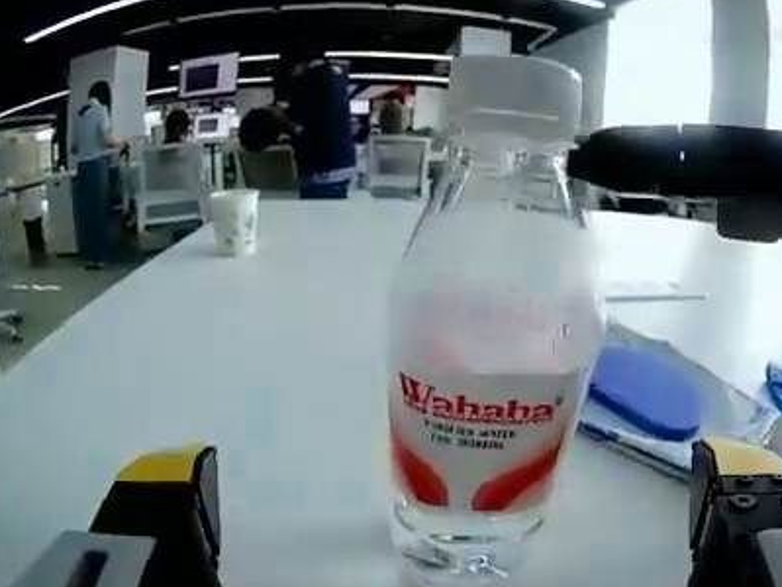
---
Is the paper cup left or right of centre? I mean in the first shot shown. left
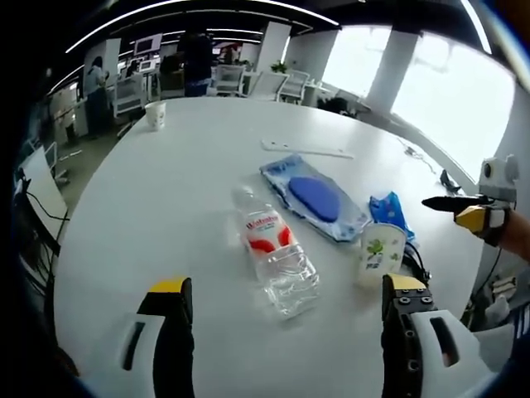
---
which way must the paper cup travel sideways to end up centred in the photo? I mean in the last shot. right
